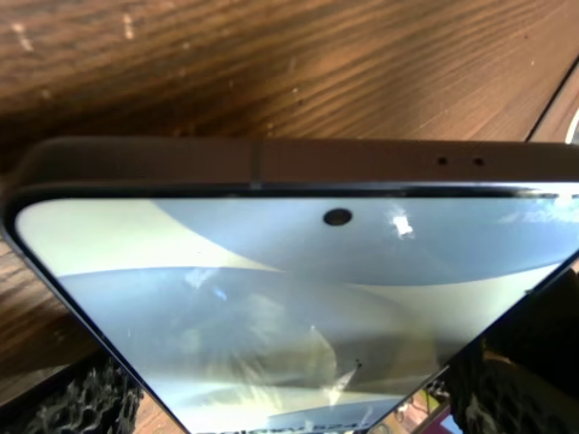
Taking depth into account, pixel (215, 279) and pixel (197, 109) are 3.2 cm apart.
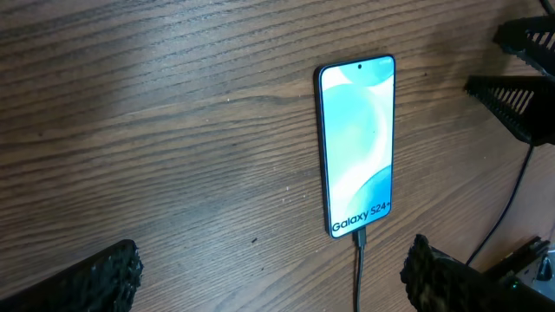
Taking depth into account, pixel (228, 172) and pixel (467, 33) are 26.6 cm apart.
